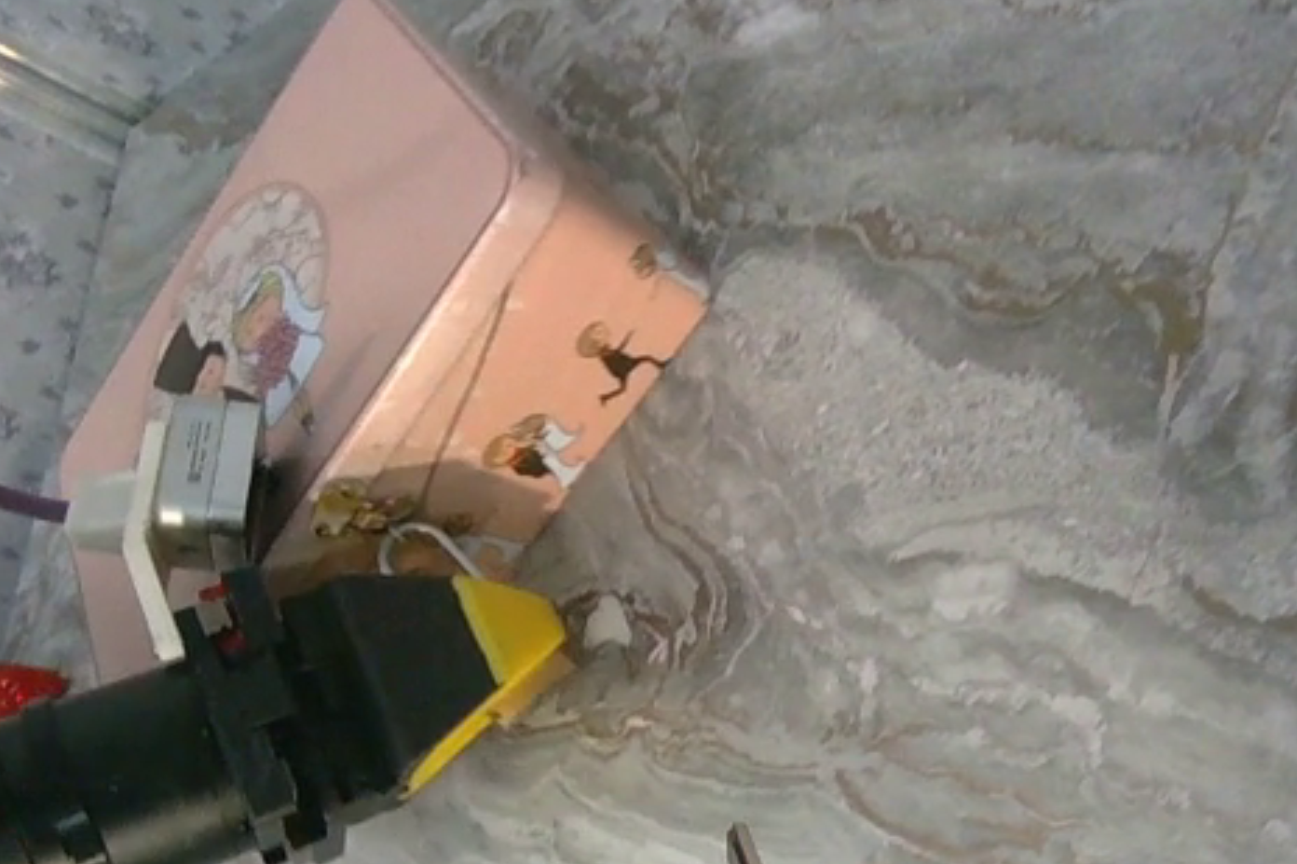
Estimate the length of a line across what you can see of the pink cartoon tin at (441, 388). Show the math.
True size ≈ 16.5 cm
Opposite edges: (199, 227), (574, 477)
Size in the image = √((574 − 199)² + (477 − 227)²) = 451 px
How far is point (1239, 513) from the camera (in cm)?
25.0
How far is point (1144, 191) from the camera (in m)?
0.286
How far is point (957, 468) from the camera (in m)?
0.298
